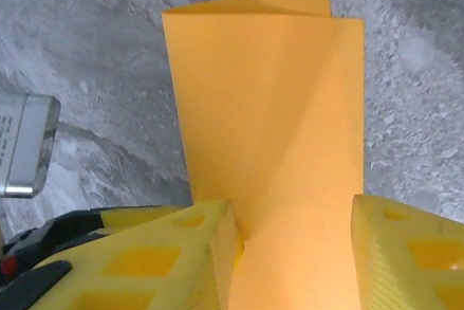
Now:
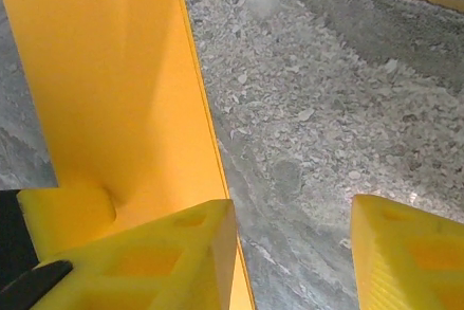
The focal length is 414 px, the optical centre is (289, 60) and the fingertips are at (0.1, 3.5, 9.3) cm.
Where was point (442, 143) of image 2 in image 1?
out of view
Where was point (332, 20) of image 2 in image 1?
out of view
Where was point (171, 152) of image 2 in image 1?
[306, 178]
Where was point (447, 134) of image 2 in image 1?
out of view
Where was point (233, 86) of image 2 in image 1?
[378, 125]
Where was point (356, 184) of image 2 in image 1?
out of view
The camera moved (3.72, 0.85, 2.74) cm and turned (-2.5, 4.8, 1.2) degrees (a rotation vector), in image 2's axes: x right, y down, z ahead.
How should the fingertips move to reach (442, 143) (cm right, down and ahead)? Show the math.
Same point in image 1: out of view, so can't triangulate
Depth: about 9.3 cm
Right of the camera = (x - centre x) * depth / focal length = (442 - 289) * 9.3 / 414 = 3.4 cm
Down from the camera = (y - centre y) * depth / focal length = (143 - 60) * 9.3 / 414 = 1.9 cm
From the fingertips = (right, down, depth) - fingertips = (3.4, 1.9, 9.3) - (0.1, 3.5, 9.3) = (3.3, -1.6, 0.0) cm
Between the fingers? maybe
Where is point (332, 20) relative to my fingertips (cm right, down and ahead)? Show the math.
Same point in image 1: out of view, so can't triangulate
Depth: about 10.1 cm
Right of the camera = (x - centre x) * depth / focal length = (332 - 289) * 10.1 / 414 = 1.0 cm
Down from the camera = (y - centre y) * depth / focal length = (20 - 60) * 10.1 / 414 = -1.0 cm
From the fingertips = (right, down, depth) - fingertips = (1.0, -1.0, 10.1) - (0.1, 3.5, 9.3) = (0.9, -4.5, 0.8) cm
Between the fingers? no
